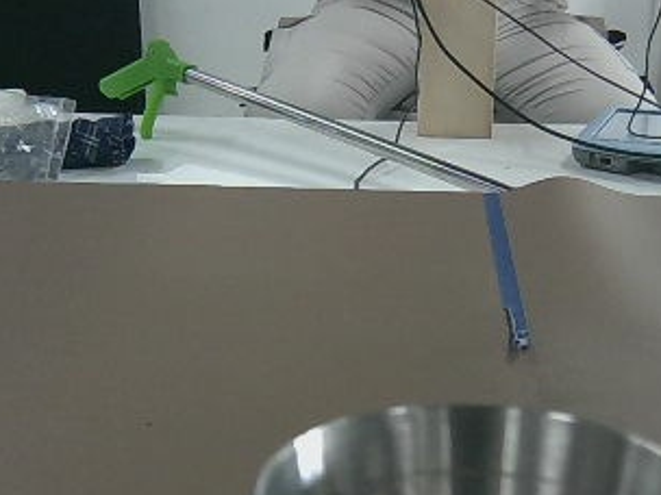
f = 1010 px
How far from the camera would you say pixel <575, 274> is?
It's 52.1 centimeters away.

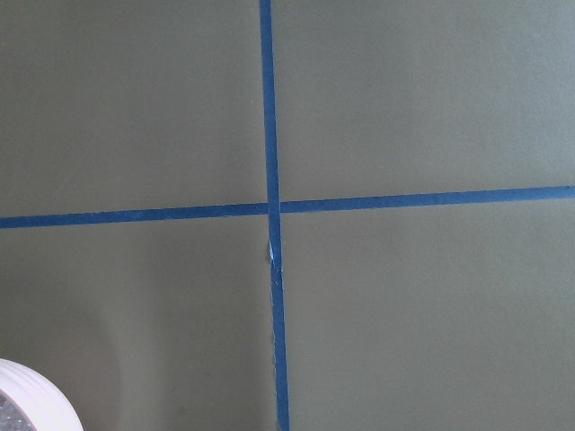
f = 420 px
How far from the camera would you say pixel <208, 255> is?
It's 36.1 centimeters away.

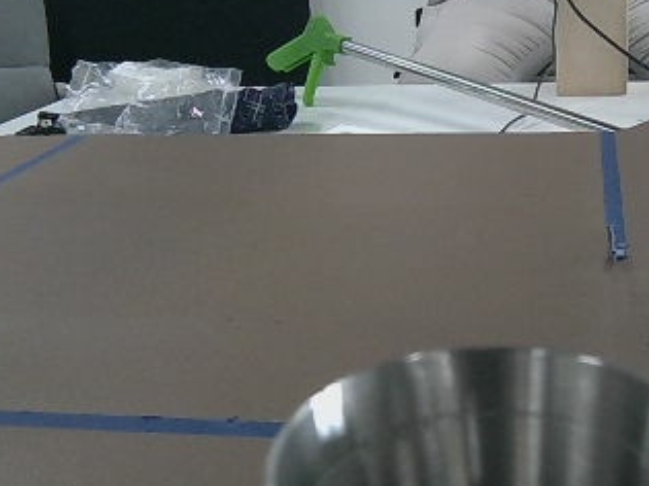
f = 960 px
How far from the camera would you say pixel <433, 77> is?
It's 110.6 centimeters away.

